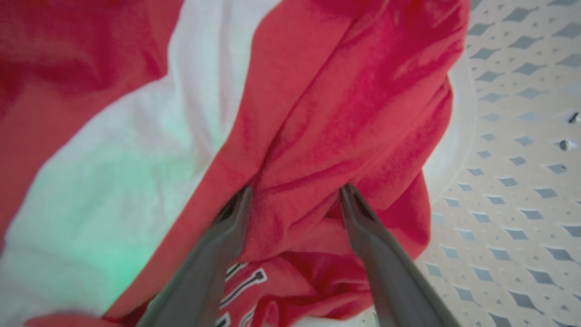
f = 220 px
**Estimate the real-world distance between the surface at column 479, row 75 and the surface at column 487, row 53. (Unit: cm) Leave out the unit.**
1.1

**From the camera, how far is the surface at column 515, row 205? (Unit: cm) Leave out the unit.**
9.5

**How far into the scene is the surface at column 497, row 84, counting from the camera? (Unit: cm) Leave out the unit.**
10.2

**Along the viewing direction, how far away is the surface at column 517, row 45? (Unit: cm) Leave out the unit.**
8.8

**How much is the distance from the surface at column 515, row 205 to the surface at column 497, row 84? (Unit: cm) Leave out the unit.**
5.8

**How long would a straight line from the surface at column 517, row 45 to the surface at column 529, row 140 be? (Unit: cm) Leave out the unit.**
4.2

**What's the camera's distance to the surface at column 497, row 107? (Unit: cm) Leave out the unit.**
10.5

